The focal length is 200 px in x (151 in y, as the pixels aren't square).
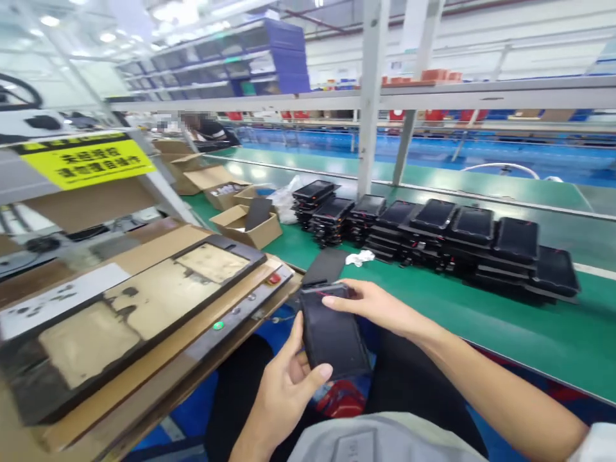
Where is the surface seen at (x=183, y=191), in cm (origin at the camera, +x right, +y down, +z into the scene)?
(-71.2, -30.3, 120.4)

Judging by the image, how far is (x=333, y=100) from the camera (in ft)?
1.949

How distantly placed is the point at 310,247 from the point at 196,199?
91.8 centimetres

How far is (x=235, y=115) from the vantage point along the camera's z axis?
17.285ft

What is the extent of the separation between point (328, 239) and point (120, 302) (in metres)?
0.524

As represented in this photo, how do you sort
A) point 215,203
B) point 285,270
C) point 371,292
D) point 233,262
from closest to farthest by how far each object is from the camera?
1. point 371,292
2. point 233,262
3. point 285,270
4. point 215,203

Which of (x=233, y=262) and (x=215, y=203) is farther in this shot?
(x=215, y=203)

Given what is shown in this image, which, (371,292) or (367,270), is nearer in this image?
(371,292)

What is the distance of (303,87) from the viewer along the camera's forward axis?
76.6cm

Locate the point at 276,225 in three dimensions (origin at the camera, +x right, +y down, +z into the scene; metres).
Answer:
(-0.115, -0.030, 0.752)

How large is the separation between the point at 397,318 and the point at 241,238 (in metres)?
0.554

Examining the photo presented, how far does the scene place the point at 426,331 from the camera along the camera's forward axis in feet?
0.843

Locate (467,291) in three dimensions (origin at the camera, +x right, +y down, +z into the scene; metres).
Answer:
(0.447, 0.226, 0.534)

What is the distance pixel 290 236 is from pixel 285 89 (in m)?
0.747

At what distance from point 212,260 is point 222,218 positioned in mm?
291

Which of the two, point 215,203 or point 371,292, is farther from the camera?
point 215,203

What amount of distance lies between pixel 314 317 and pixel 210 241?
1.344 ft

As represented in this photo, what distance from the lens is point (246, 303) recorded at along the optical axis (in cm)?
50.2

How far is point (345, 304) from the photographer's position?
29.2 centimetres

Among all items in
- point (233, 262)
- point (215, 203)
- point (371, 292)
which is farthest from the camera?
point (215, 203)

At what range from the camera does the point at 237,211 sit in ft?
2.613

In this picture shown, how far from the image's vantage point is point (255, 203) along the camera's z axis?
0.753 metres

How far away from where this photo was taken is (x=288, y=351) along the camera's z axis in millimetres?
298
